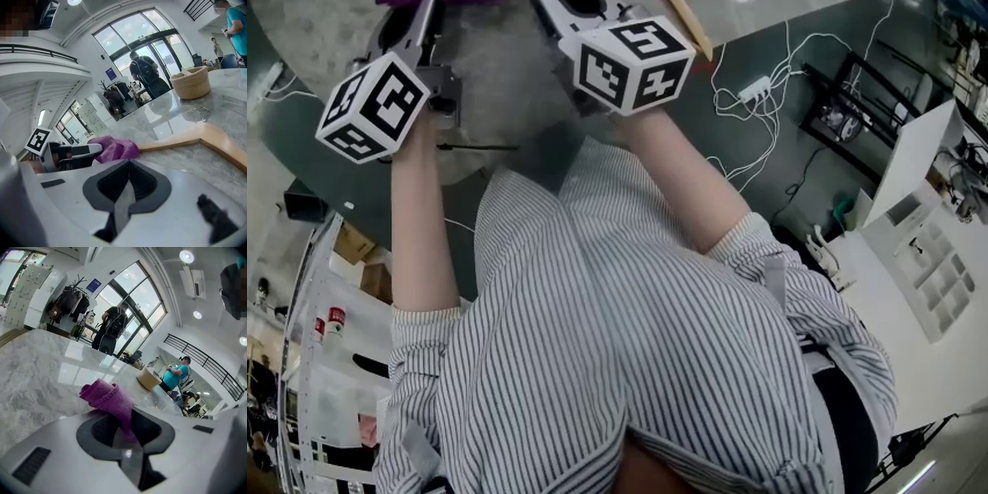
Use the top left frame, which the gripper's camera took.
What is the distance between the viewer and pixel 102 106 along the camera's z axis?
8.694 ft

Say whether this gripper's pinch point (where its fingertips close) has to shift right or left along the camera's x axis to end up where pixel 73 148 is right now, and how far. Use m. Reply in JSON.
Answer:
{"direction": "left", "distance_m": 0.129}

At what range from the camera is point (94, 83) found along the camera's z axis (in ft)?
8.863

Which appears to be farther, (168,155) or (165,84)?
(165,84)

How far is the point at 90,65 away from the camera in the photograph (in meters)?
2.409

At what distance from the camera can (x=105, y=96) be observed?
87.52 inches

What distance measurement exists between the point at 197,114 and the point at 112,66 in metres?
3.172

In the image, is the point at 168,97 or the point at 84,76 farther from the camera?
the point at 84,76

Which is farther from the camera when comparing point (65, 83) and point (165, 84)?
point (65, 83)

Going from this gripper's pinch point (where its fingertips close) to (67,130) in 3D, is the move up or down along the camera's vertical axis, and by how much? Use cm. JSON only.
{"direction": "down", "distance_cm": 42.4}

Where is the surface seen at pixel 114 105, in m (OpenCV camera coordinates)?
(-0.302, -0.558, 2.269)

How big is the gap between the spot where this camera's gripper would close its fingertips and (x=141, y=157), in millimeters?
62

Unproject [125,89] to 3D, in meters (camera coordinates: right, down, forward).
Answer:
(0.066, -1.223, 2.468)

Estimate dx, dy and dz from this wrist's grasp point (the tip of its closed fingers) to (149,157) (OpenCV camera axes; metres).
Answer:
(0.051, 0.020, 0.029)

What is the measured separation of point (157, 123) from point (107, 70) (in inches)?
122.80

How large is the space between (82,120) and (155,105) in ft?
14.592

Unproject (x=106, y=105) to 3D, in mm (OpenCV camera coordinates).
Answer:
(-649, -717, 2752)

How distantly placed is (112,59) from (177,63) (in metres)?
2.750

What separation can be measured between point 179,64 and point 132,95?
98.20 inches

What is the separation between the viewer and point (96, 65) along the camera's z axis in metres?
2.392

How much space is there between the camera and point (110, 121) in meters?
2.821

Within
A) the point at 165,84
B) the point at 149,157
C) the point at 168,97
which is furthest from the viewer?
the point at 165,84

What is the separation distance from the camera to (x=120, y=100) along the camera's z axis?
2339 millimetres

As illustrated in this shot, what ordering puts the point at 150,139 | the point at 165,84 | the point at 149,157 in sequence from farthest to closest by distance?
the point at 165,84
the point at 150,139
the point at 149,157

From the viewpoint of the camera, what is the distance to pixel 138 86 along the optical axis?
236.9 centimetres

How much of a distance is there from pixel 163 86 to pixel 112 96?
1486mm

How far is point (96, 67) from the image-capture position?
95.88 inches
